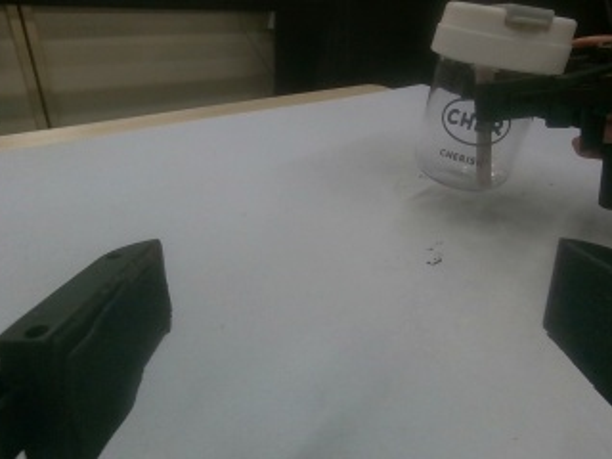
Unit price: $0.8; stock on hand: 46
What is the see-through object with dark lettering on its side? A clear cup with a white lid
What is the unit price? $0.8
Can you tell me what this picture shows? A clear cup with a white lid is held by a black gripper at the right, above a pale tabletop, with two dark gripper fingers in the foreground.
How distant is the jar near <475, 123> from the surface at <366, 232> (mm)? 99 mm
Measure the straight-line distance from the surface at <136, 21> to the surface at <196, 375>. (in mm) 1559 mm
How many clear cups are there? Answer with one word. One
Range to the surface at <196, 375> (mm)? 176 mm
